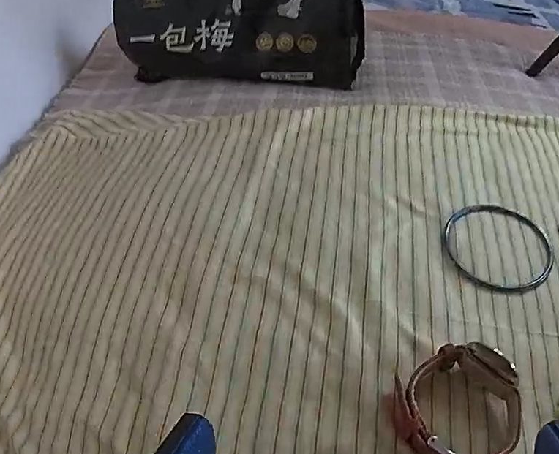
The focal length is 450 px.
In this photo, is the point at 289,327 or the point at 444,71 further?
the point at 444,71

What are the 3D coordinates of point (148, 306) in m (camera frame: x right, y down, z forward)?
(-0.075, 0.042, 0.245)

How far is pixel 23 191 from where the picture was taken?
32.6 cm

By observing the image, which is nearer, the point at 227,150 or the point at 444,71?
the point at 227,150

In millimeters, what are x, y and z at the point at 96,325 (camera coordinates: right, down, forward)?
(-107, 52, 240)

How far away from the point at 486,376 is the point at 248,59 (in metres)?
0.324

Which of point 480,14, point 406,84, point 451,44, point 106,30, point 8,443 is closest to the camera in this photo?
point 8,443

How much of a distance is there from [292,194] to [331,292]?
3.19 inches

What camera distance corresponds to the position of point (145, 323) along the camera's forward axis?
0.238m

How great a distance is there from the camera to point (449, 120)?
0.341m

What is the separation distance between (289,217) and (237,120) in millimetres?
115

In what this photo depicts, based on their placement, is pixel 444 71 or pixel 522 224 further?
pixel 444 71

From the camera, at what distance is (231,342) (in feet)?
0.737

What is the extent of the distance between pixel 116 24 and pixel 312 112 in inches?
8.96

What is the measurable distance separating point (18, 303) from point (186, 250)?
120 millimetres

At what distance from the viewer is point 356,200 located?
0.936 ft

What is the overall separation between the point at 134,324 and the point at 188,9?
0.285 metres

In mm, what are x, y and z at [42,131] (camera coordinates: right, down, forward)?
(-230, -98, 386)

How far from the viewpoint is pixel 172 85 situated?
41.9cm

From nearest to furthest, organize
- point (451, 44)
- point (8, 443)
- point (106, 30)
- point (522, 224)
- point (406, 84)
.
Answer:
point (8, 443) → point (522, 224) → point (406, 84) → point (451, 44) → point (106, 30)

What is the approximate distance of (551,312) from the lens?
0.703 ft

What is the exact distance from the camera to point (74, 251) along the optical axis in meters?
0.278

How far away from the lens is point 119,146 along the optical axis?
35.3cm
